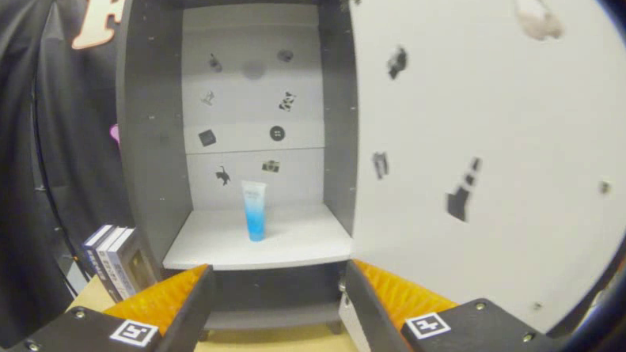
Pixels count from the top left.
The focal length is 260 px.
**Question:** Out of the tube at <254, 210> and the spot at <248, 263>, which is closer in?
**Answer:** spot at <248, 263>

**Question:** Work out how far the spot at <328, 88> is from the camera's viewpoint. Use mm. Number only.
**Answer:** 555

**Question:** Am I right that the spot at <462, 200> is closer to the camera than the spot at <355, 202>, or not?
**Answer:** yes

**Question:** From where the camera is, is the spot at <385, 225> the more distant one compared to the spot at <180, 5>?
**Answer:** no

**Question:** Depth reading at the spot at <92, 136> (mm)? Number only.
**Answer:** 611

**Question:** How far is the tube at <254, 210> located from the spot at <385, 225> (mm)? Number only.
**Answer:** 234

